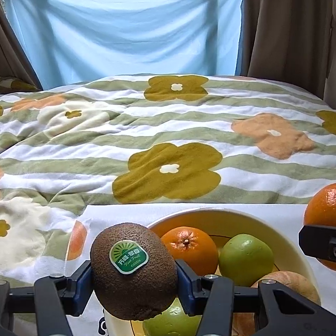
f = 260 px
In reality, the fuzzy brown kiwi at pixel [134, 271] is 45 millimetres wide.
The distance from the camera to the fuzzy brown kiwi at pixel [134, 271] is 132 millimetres.
